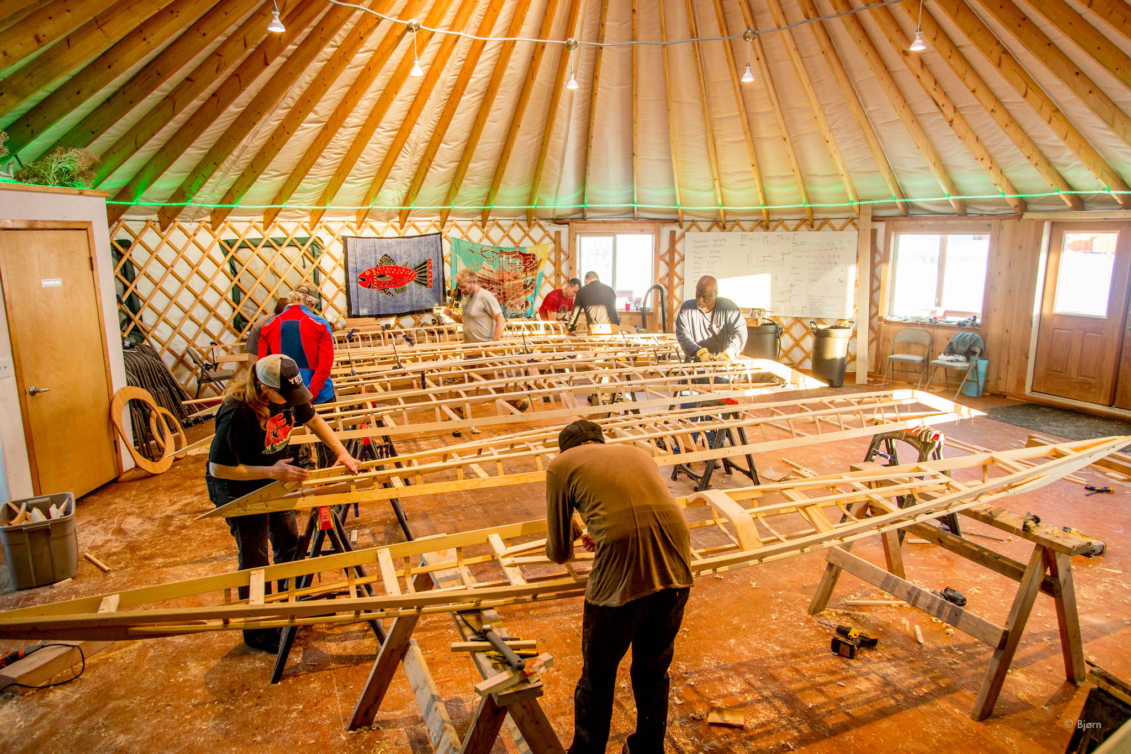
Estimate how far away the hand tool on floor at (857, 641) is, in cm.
286.3
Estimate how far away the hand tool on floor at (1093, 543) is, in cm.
268.8
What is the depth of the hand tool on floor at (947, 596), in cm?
318.8
